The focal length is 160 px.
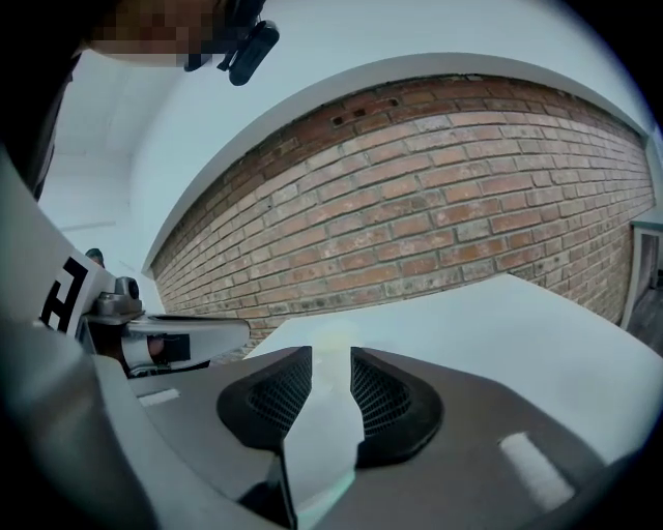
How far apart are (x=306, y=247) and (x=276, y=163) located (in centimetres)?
33.7

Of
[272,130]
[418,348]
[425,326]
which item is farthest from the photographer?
[272,130]

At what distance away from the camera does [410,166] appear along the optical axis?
37.6 cm

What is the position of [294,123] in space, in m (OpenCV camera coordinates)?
(-0.137, -0.515, 0.440)

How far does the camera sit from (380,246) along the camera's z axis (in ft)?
1.471

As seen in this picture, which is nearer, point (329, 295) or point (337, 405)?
point (337, 405)

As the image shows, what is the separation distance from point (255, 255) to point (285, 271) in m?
0.156

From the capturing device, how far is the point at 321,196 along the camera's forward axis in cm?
47.2

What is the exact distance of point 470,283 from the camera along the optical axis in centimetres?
38.1

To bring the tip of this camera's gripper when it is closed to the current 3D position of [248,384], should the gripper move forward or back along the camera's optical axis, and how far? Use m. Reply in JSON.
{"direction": "back", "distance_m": 0.055}

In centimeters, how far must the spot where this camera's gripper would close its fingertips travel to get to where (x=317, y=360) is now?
26.4

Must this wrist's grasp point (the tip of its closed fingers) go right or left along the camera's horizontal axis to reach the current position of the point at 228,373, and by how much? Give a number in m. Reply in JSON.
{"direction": "left", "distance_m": 0.042}

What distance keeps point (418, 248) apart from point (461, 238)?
134 millimetres

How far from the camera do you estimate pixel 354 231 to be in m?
0.465

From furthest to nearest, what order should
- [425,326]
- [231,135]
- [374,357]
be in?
[231,135], [425,326], [374,357]

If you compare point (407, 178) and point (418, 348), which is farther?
point (407, 178)

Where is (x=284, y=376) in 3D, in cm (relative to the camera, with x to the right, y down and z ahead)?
(-2.6, 5.9, 7.3)

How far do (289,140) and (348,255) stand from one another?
463 millimetres

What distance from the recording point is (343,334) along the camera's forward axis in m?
0.389

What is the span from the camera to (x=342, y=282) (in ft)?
1.655

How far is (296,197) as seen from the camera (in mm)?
499

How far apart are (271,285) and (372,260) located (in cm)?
39.7

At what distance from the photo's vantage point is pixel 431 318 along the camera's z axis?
1.056ft

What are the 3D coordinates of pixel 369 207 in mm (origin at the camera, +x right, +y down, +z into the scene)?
(107, -175, 440)

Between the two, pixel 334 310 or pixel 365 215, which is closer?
pixel 365 215

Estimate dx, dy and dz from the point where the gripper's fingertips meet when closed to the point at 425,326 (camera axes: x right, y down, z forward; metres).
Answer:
(0.210, 0.078, 0.198)

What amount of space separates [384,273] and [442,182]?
317 millimetres
